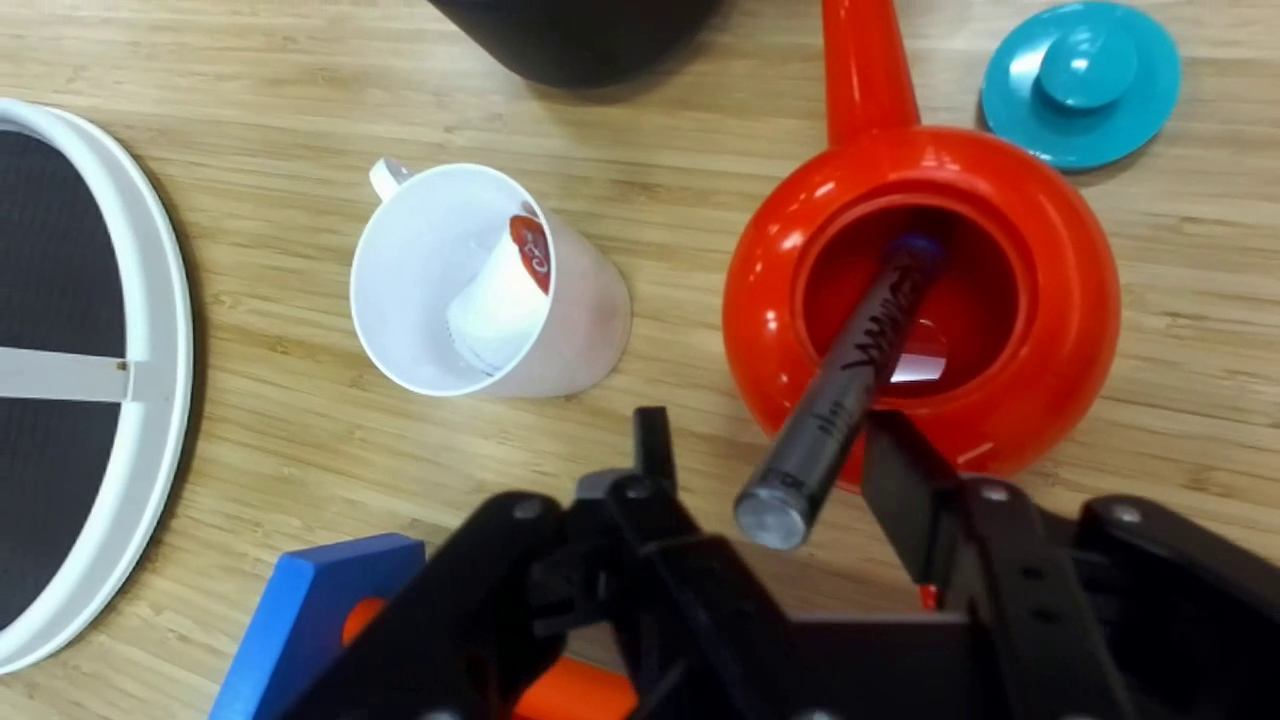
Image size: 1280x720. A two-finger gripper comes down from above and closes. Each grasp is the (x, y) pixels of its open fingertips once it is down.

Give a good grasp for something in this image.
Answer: [[482, 420], [562, 188]]

